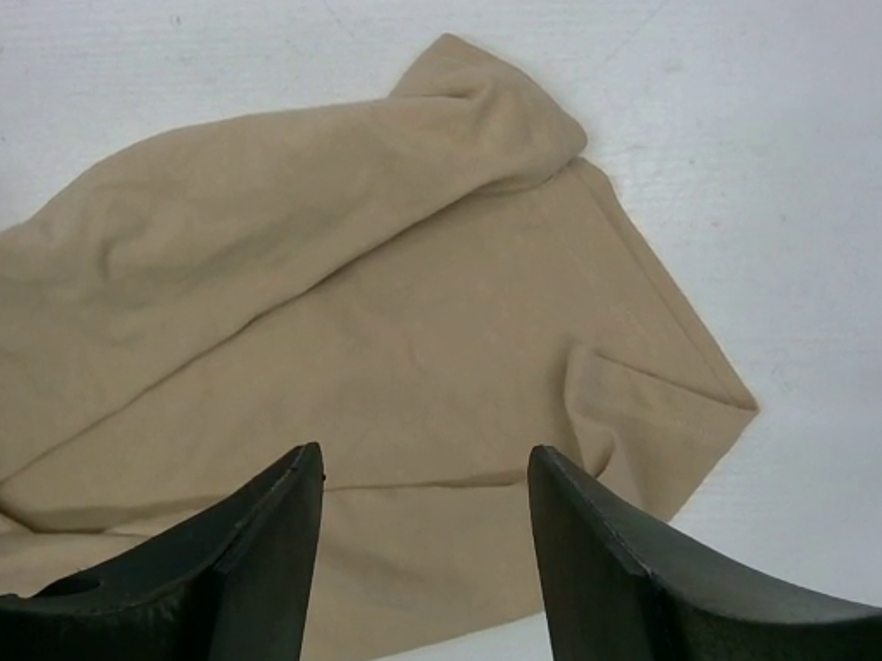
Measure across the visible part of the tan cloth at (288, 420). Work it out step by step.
Actual size ≈ 24.1 cm
Opposite edges: (187, 128), (370, 657)
Apparent size = √((370 − 187)² + (657 − 128)²) = 560 px
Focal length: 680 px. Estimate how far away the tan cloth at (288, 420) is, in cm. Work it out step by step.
Distance = focal length × actual size / apparent size = 680 × 24.1 / 560 = 29.3 cm
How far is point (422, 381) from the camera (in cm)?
29.4
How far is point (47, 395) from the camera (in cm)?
30.3
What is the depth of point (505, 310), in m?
0.288
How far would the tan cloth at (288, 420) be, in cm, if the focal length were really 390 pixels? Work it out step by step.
Distance = focal length × actual size / apparent size = 390 × 24.1 / 560 = 16.8 cm
